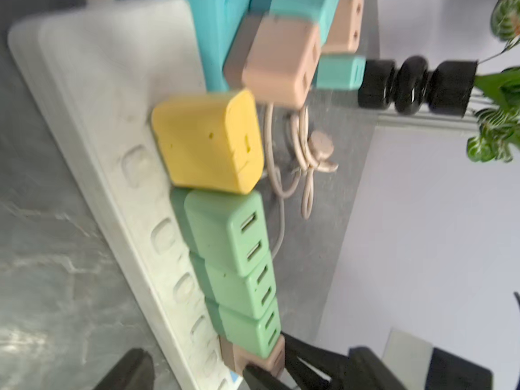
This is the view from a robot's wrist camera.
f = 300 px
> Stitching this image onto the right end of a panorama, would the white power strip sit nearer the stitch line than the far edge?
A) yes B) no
A
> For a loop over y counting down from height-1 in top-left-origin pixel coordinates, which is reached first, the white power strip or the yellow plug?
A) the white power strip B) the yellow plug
B
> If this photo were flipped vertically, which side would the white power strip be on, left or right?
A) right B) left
B
